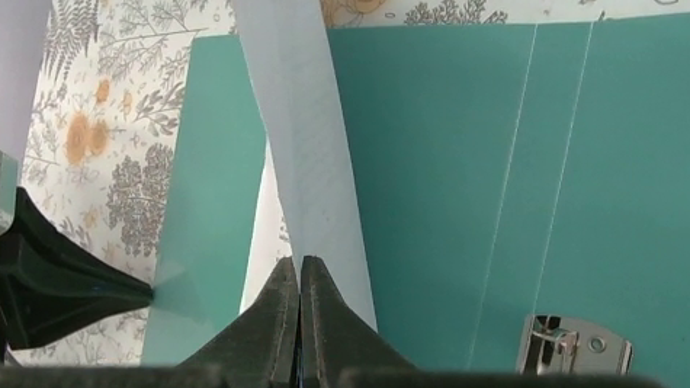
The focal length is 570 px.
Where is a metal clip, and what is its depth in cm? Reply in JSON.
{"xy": [559, 345], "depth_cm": 19.8}
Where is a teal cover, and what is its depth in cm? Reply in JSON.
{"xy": [575, 170], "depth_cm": 20.3}
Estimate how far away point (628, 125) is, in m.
0.192
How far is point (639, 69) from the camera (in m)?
0.191
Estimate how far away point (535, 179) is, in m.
0.212
